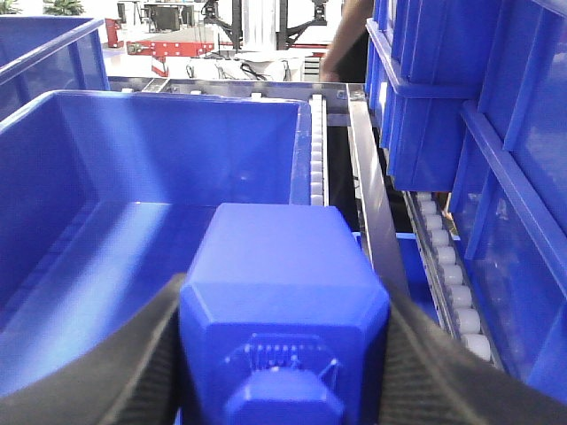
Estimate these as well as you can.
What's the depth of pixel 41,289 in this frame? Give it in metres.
Maybe 0.515 metres.
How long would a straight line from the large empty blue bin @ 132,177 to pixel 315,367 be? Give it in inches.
About 23.8 inches, straight-line.
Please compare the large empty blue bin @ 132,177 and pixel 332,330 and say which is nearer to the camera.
That would be pixel 332,330.
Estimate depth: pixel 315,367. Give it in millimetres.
Roughly 81 millimetres from the viewpoint.
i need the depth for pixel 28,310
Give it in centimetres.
Close to 49.0 centimetres.
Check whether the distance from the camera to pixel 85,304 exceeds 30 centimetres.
yes
